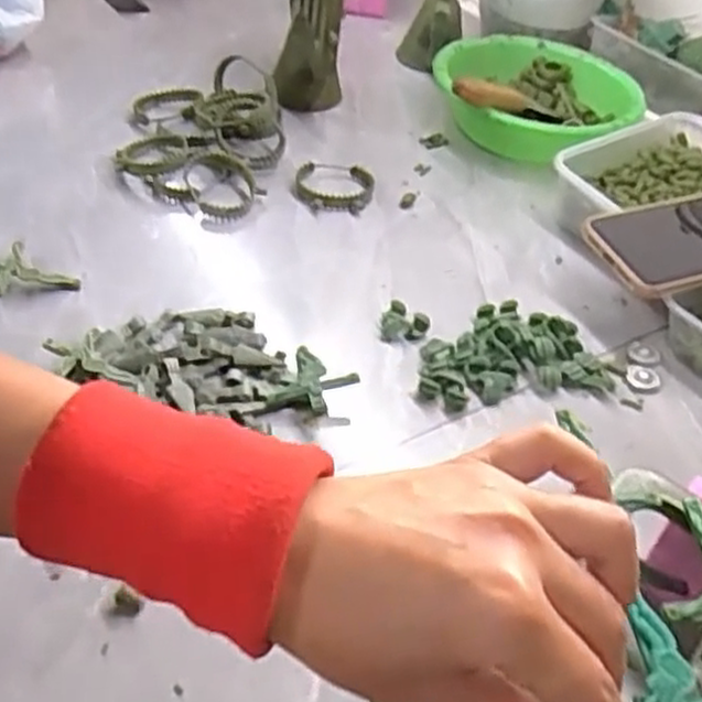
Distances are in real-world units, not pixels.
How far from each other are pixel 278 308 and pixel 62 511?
1.115ft

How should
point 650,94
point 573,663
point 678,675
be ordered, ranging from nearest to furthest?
point 573,663 → point 678,675 → point 650,94

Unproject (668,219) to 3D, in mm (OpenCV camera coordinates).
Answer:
(339, -141, 868)

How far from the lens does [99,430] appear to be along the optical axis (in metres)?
0.26

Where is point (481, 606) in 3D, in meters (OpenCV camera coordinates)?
(0.037, 0.072, 0.239)

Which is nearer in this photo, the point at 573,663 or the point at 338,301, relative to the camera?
the point at 573,663

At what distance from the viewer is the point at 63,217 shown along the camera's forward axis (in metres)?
0.65

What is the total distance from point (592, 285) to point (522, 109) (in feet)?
0.69

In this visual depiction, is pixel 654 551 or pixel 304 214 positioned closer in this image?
pixel 654 551

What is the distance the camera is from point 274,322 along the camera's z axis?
1.892 feet

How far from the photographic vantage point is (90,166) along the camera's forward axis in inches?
27.72

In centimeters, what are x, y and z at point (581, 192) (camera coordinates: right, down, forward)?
(19.1, -13.3, 67.2)

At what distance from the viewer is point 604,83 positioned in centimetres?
82.0

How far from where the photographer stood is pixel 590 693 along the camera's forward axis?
0.25 metres

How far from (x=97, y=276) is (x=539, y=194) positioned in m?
0.41

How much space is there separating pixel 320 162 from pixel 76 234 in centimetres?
22.3

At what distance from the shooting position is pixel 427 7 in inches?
33.57

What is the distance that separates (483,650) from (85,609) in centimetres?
24.7

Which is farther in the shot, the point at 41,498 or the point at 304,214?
the point at 304,214

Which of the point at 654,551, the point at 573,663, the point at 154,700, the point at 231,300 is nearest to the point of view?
the point at 573,663

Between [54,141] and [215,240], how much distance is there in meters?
0.22

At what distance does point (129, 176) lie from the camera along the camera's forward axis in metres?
0.68

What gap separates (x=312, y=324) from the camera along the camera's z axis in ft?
1.90
